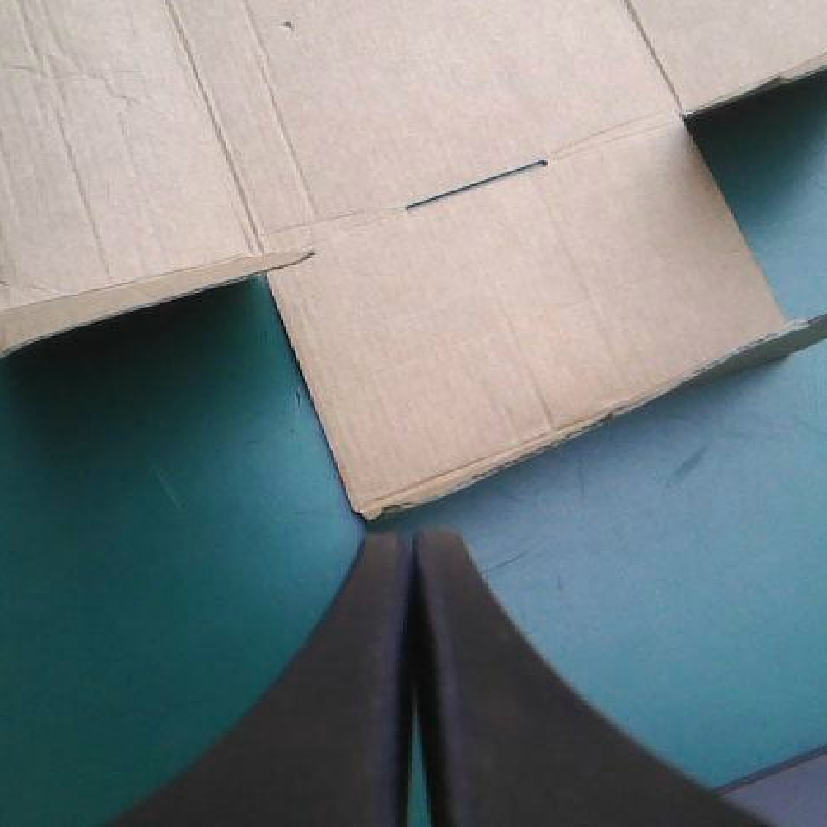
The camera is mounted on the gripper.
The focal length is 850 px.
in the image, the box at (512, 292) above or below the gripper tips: Above
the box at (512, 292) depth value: 31.4 cm
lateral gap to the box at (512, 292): Right by 4.1 cm
